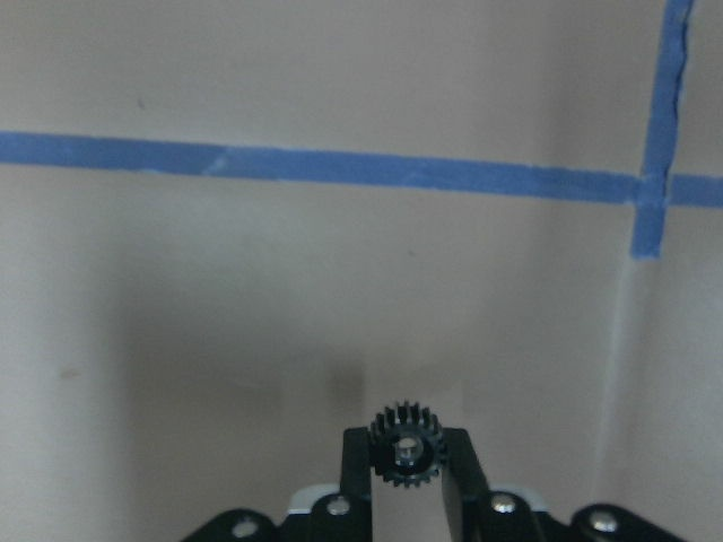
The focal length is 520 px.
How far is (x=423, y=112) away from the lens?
174 mm

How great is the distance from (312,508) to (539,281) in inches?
4.34

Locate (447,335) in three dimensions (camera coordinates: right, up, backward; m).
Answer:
(0.029, -0.022, -0.184)

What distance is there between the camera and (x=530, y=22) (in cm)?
17.3

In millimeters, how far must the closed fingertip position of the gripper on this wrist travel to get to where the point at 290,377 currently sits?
51

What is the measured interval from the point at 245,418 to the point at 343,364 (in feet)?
0.135

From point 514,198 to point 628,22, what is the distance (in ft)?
0.226

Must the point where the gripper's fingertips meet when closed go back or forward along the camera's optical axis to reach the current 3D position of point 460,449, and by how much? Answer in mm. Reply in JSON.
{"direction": "back", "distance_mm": 18}

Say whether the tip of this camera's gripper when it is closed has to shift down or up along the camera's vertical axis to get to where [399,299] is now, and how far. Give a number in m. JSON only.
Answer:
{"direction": "up", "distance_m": 0.048}

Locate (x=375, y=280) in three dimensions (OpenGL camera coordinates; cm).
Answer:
(0.4, -0.3, -18.2)

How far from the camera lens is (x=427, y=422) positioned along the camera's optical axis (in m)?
0.151

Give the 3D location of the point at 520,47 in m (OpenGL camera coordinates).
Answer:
(0.052, 0.075, -0.174)

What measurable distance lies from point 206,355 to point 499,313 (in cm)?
10.4

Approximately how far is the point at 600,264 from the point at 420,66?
0.299 feet

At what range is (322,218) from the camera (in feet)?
0.586

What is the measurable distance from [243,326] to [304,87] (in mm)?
84

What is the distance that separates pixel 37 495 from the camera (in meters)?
0.192

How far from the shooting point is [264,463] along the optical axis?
19.3cm

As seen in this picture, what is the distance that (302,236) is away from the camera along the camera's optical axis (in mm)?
180

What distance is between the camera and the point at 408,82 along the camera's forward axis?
0.567 feet

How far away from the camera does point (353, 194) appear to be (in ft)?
0.581

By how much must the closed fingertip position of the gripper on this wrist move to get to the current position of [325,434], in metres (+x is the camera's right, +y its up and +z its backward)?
(-0.027, -0.001, -0.031)
